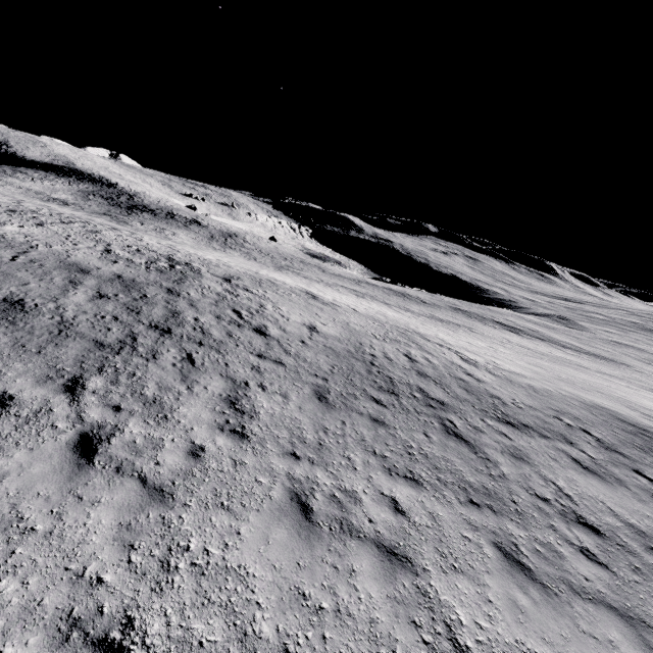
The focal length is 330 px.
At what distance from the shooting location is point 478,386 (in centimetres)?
1419

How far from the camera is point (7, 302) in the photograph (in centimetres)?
1052

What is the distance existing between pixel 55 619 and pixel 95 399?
4627mm

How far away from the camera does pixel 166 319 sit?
1238cm

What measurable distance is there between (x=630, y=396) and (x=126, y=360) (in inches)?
1087

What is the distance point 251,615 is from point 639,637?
6.17m

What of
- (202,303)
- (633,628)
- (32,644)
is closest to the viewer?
(32,644)

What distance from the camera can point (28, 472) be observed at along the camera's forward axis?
528cm

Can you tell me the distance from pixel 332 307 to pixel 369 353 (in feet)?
25.9

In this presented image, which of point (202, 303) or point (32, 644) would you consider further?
point (202, 303)

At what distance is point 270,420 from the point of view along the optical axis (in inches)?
324

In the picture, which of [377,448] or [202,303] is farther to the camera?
[202,303]

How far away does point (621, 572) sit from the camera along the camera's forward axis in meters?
6.38

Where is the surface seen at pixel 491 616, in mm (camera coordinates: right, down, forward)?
(2490, 4386, 4934)

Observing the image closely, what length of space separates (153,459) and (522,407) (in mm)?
13157

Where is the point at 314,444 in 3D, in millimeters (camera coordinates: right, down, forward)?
(-281, 2821, 7816)

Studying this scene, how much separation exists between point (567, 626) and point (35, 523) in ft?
26.5

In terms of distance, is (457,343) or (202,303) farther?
(457,343)

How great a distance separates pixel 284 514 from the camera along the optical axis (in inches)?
226

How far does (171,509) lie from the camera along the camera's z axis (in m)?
5.30

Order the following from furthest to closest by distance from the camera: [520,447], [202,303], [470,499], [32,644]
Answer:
[202,303]
[520,447]
[470,499]
[32,644]

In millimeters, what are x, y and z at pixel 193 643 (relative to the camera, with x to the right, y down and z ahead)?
(-1540, 3663, 3775)

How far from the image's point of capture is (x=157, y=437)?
22.2 feet
